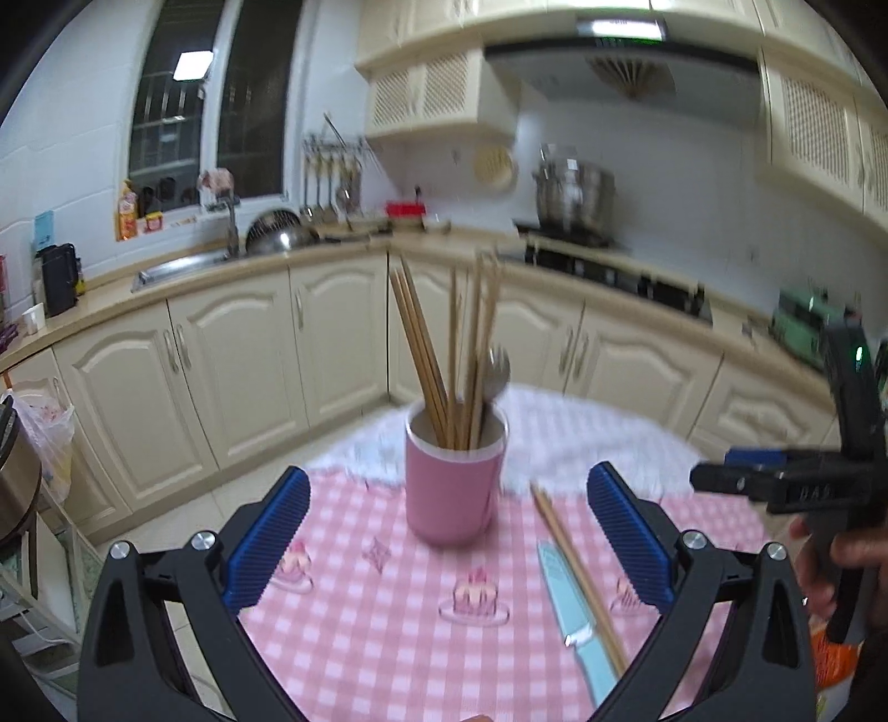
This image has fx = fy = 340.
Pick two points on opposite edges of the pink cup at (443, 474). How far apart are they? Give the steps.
True span ≈ 7.3 cm
Edges: (406, 472), (499, 478)
Apparent span = √((499 − 406)² + (478 − 472)²) = 93 px
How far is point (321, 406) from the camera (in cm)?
134.9
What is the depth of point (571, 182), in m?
0.931
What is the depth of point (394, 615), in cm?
21.4
